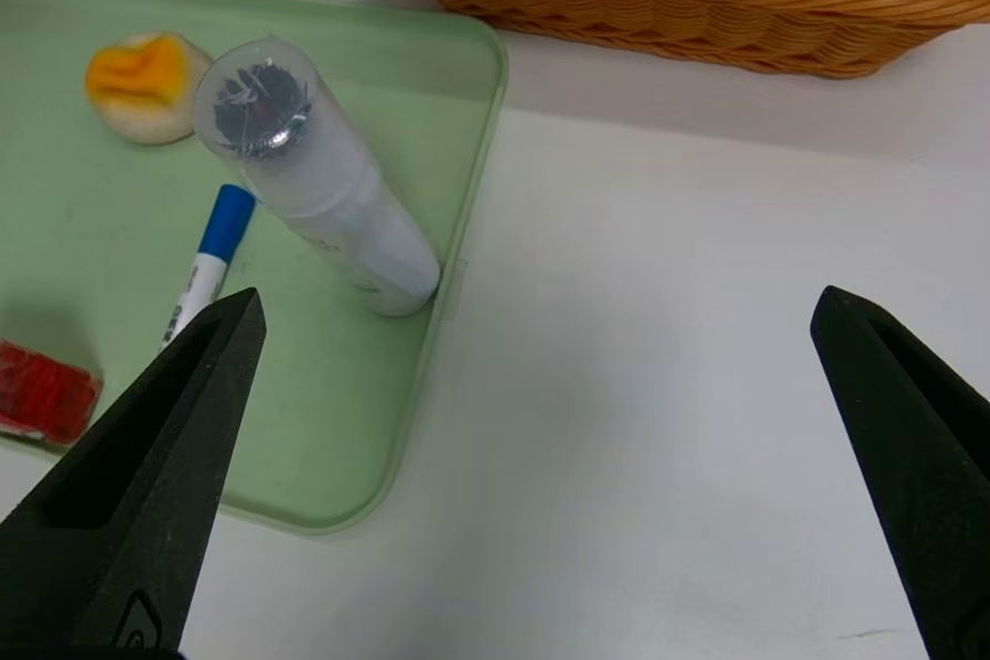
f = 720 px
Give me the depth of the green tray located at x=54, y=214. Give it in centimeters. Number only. 38.8
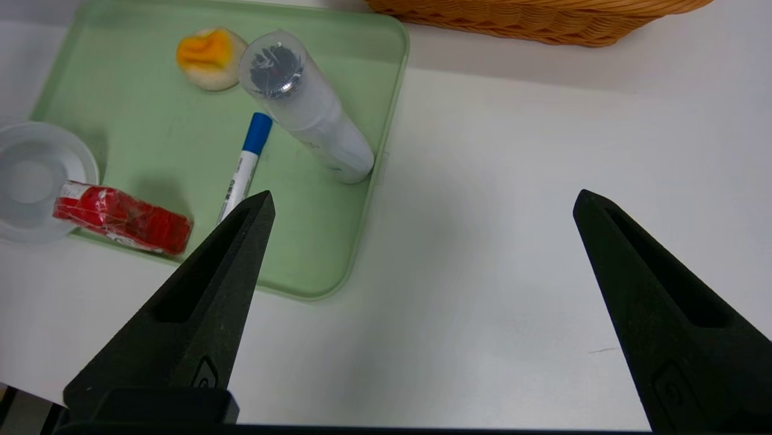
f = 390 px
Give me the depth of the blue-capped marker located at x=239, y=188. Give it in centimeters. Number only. 34.5
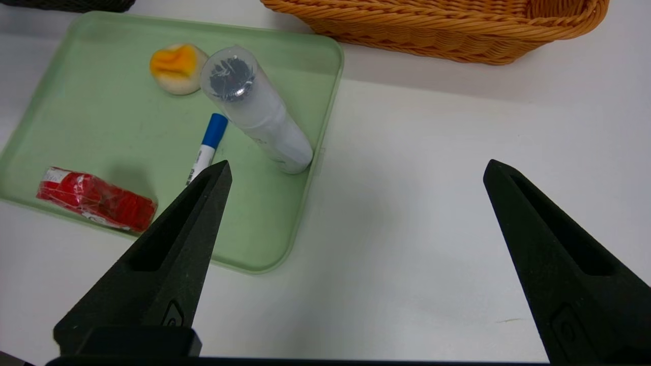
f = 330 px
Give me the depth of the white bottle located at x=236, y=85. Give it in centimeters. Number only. 20.0
